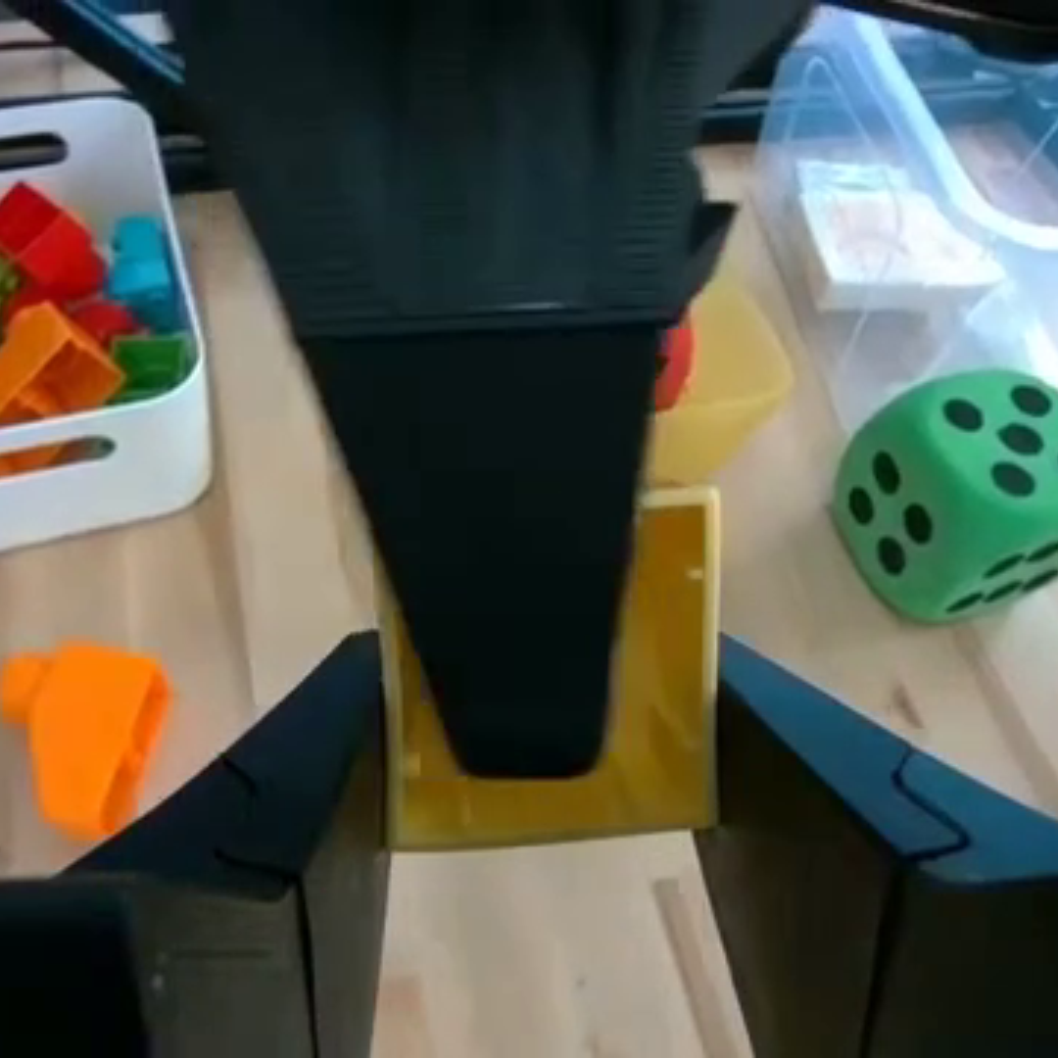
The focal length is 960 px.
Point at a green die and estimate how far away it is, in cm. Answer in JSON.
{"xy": [974, 501], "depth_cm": 35.4}
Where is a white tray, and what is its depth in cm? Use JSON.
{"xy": [13, 486], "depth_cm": 36.5}
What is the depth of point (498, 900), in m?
0.339
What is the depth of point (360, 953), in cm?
8.1
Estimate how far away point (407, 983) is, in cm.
32.2
